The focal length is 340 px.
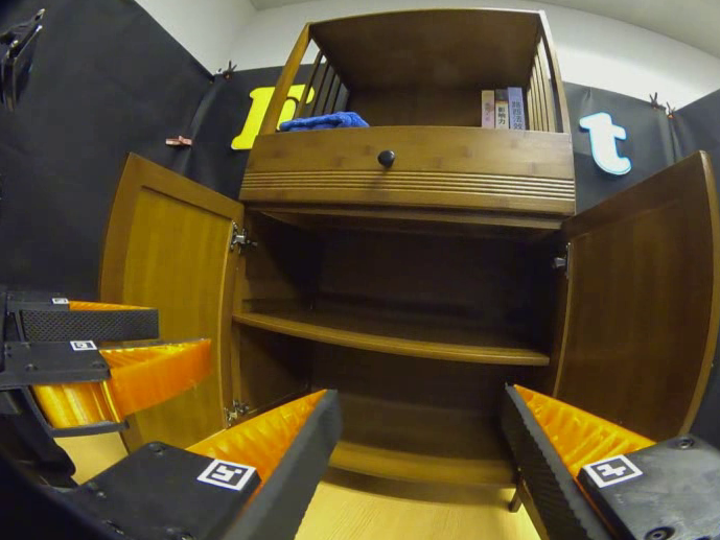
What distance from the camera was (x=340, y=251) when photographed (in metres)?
0.899

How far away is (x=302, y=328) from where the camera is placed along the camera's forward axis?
22.61 inches

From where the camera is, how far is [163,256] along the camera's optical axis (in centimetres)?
40.6

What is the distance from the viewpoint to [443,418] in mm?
790

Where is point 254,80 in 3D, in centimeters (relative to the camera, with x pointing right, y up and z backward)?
(-46.5, 83.6, -110.9)

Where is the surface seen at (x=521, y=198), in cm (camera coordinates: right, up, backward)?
(22.9, 11.3, -42.7)

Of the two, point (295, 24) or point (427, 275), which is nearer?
point (427, 275)

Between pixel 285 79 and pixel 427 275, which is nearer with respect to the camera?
pixel 285 79

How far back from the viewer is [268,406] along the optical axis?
2.263 ft

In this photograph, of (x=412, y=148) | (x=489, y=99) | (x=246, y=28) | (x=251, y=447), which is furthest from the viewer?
(x=246, y=28)

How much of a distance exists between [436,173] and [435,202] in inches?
2.04

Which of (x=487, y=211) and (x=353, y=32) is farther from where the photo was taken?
(x=353, y=32)

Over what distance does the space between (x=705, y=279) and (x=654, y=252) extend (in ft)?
0.251

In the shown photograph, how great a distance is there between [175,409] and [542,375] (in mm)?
576

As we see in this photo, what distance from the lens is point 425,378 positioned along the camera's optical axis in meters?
0.845

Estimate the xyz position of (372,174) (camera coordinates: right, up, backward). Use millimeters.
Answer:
(17, 167, -502)

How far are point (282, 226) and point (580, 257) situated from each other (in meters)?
0.578

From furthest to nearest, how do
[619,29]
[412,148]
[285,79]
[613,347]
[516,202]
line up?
[619,29]
[285,79]
[412,148]
[516,202]
[613,347]

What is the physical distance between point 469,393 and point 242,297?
2.054 ft

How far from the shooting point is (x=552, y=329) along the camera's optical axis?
1.427ft

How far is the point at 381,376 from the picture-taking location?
0.878 meters

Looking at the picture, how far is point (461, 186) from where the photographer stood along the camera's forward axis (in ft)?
1.504

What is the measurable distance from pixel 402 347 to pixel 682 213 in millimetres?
419
